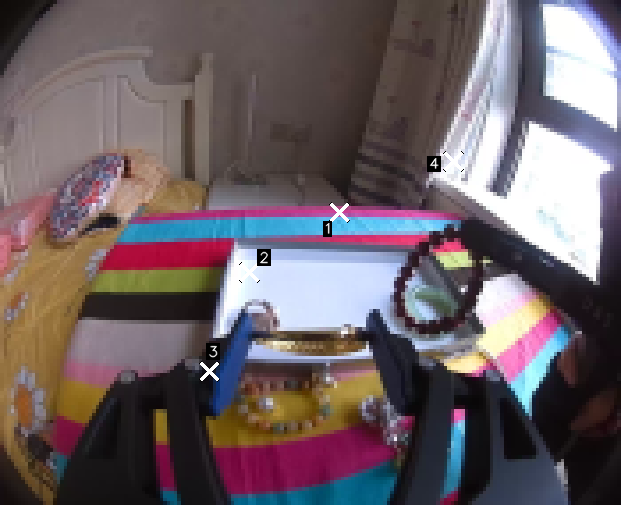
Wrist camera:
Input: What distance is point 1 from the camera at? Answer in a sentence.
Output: Relative to the camera, point 1 sits at a depth of 18.5 in.
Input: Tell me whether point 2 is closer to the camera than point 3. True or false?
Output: False.
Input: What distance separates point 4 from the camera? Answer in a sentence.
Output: From the lens, point 4 is about 26.0 in away.
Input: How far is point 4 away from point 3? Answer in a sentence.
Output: The distance separating point 4 and point 3 is roughly 34.0 in.
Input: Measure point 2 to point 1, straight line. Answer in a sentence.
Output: Point 2 and point 1 sit about 9.6 in from each other.
